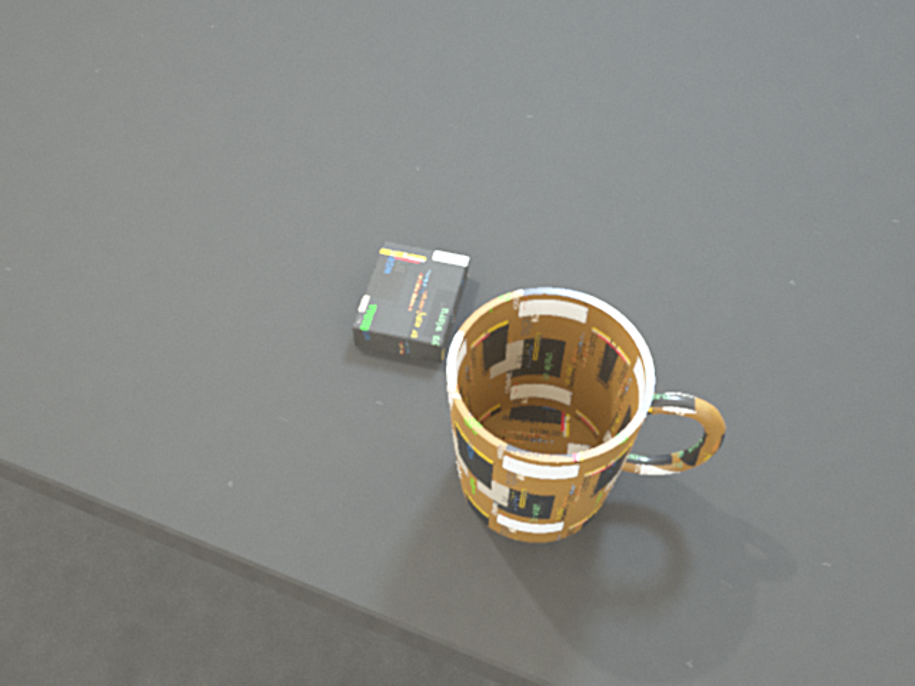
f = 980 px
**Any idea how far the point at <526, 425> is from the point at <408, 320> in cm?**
9.1

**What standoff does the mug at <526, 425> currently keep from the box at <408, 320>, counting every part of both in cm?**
4.5

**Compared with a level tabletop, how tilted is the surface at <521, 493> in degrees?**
87

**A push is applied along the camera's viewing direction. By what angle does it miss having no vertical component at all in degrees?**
56

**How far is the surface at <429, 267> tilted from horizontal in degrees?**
0

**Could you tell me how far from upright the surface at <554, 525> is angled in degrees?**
5

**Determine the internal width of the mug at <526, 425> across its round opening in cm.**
8.7

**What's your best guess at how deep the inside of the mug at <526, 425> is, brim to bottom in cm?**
9.5

